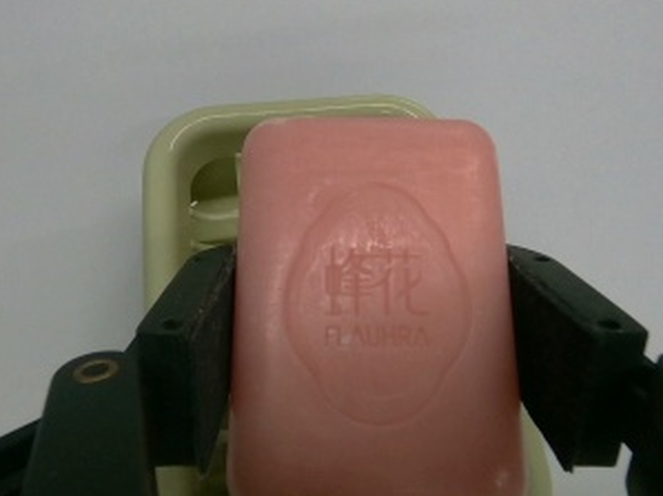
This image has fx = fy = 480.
What's the camera's distance to the surface at (x=74, y=220)?
15 cm.
Is the surface at (x=426, y=40) nearer the camera than the surface at (x=309, y=233) is? Answer yes or no.
No.
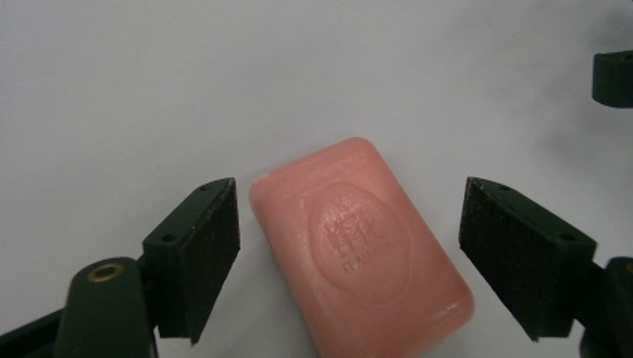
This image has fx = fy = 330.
What's the camera's distance to the surface at (x=211, y=205)?
8 cm.
Is the surface at (x=396, y=152) nearer the camera than the surface at (x=175, y=29) is? Answer yes or no.
Yes.
